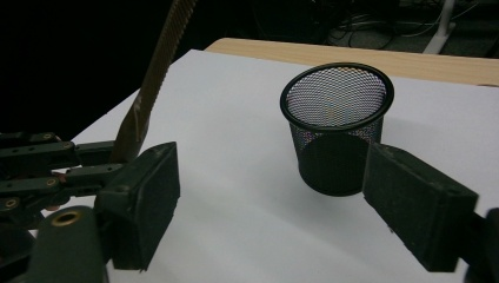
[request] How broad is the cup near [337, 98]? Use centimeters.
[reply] Around 8.5cm across.
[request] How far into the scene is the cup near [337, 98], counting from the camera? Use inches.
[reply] I'd estimate 10.1in.
